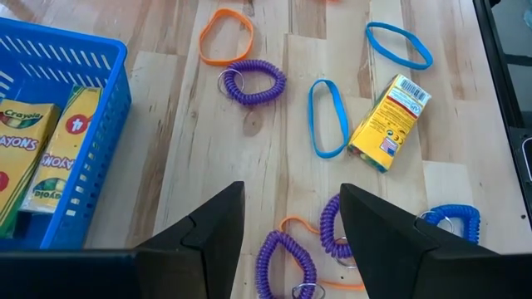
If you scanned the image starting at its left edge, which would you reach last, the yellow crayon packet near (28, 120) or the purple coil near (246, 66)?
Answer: The purple coil
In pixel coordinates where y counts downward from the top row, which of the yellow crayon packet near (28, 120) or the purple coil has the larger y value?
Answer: The yellow crayon packet
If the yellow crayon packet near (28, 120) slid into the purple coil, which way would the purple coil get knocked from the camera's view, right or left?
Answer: Right
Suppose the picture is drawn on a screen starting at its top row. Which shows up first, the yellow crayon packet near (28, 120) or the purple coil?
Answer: The purple coil
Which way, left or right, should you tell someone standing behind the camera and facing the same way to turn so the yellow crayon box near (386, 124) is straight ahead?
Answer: Right
